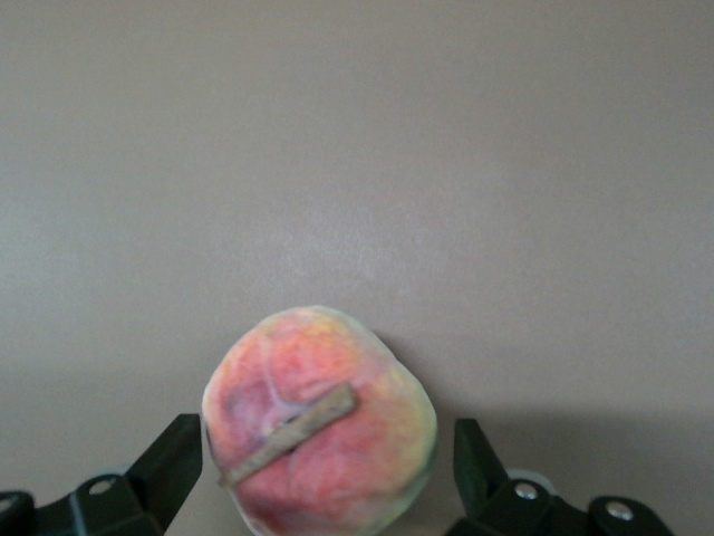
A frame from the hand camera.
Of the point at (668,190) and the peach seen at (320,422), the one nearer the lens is the peach seen at (320,422).
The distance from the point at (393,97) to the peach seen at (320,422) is 154 millimetres.
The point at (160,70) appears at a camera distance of 236 millimetres.
